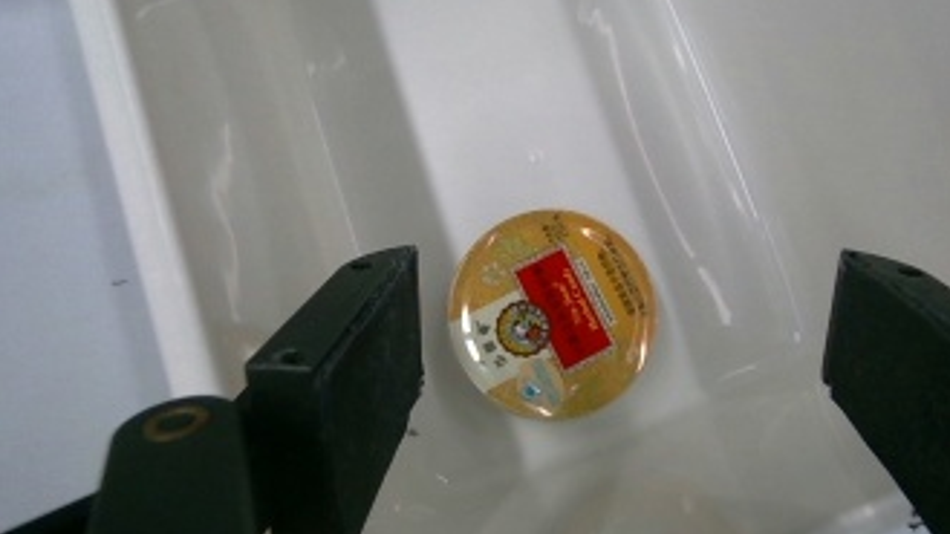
The round golden tin at pixel (552, 304) is approximately 7 cm in width.
The distance between the lens and the round golden tin at pixel (552, 304) is 21 cm.
